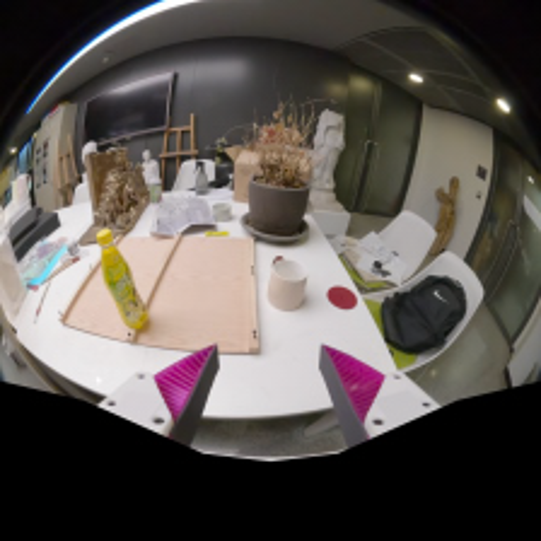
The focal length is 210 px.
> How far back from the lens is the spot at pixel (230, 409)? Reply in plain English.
The spot at pixel (230, 409) lies at roughly 30.6 cm from the camera.
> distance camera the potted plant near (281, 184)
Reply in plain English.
Relative to the camera, the potted plant near (281, 184) sits at a depth of 70.2 cm.
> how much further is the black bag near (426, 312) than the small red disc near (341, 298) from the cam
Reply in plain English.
Along the optical axis, the black bag near (426, 312) lies beyond the small red disc near (341, 298) by 16.1 cm.
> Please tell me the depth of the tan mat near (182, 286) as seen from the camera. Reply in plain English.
The camera is separated from the tan mat near (182, 286) by 53.6 cm.
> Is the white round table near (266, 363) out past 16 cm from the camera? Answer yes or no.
yes
